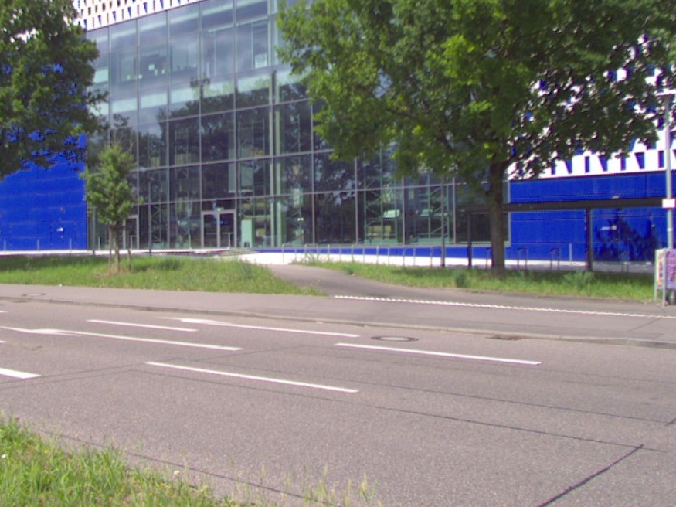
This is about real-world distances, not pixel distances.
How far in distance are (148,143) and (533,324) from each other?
185ft

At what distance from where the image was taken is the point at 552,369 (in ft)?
32.7

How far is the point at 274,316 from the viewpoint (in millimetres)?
17034

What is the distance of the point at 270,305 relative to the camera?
18.8 metres

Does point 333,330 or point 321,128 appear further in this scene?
point 321,128

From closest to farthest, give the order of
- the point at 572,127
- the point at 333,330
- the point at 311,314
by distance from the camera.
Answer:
the point at 333,330
the point at 311,314
the point at 572,127

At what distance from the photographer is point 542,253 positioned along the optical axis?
1471 inches

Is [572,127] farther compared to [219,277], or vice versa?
[219,277]

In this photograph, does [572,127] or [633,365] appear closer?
[633,365]

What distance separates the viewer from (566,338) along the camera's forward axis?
13.7 meters

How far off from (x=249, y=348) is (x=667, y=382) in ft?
16.7

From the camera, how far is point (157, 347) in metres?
10.9

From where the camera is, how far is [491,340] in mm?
13610

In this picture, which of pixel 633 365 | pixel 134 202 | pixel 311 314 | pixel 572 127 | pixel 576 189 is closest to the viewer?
pixel 633 365

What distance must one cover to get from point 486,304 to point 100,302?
10.0 meters

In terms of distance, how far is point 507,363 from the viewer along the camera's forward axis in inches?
398

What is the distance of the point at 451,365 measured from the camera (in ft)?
32.0

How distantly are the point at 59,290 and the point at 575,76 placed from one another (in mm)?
16894

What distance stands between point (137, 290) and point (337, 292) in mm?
6698

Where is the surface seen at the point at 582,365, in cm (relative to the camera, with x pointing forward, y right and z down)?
(1047, 303, 138)

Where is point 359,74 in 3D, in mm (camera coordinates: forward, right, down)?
(26232, 655, -5842)

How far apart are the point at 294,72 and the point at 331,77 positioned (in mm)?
1956

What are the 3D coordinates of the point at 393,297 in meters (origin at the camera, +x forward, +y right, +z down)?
(20.46, 1.37, 1.11)
